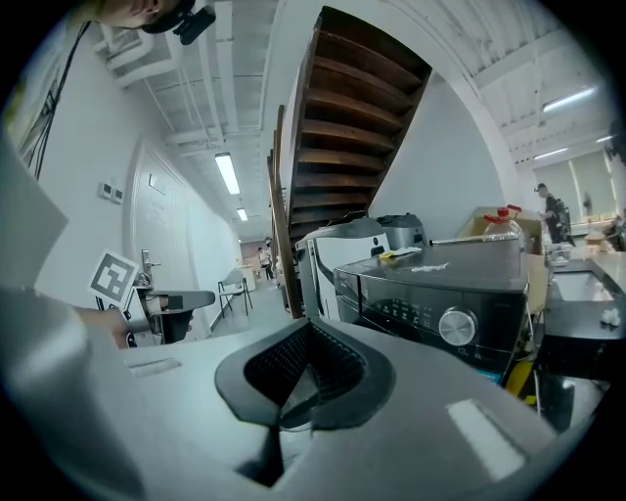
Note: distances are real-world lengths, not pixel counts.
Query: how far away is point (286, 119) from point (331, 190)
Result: Somewhere around 0.93 m.
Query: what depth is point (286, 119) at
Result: I'd say 1.21 m.
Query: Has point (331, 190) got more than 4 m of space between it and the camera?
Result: no
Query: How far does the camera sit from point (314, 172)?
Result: 1.48 m from the camera.
